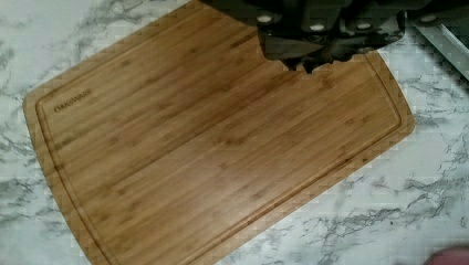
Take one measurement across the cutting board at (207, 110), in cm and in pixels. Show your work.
True span ≈ 29.2 cm
Opposite edges: (157, 21), (271, 223)
Span in pixels = √((271 - 157)² + (223 - 21)²) = 232 px
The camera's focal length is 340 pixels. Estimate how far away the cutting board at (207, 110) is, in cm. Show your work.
Distance from the camera = focal length × true span / span in pixels = 340 × 29.2 / 232 = 42.8 cm
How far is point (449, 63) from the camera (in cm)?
44.8
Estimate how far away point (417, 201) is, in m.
0.409
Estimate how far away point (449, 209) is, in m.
0.408
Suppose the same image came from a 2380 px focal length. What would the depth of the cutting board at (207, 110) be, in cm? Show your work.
Distance from the camera = focal length × true span / span in pixels = 2380 × 29.2 / 232 = 299.6 cm
